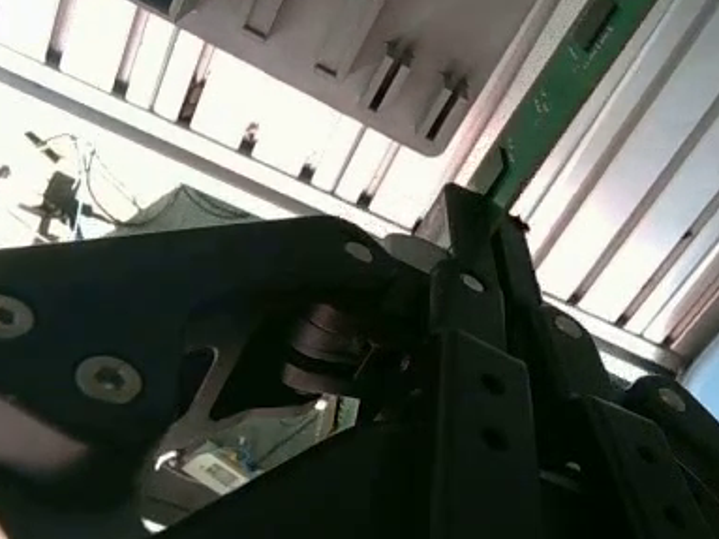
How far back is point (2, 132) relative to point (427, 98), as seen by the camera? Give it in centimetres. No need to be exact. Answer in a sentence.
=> Point (2, 132) is farther by 96 cm.
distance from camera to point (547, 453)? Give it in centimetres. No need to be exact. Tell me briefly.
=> Close to 11 cm.
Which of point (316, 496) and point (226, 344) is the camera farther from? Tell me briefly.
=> Point (226, 344), I'd say.
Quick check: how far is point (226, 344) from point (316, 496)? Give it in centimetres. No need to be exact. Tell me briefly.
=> Roughly 3 cm in a straight line.
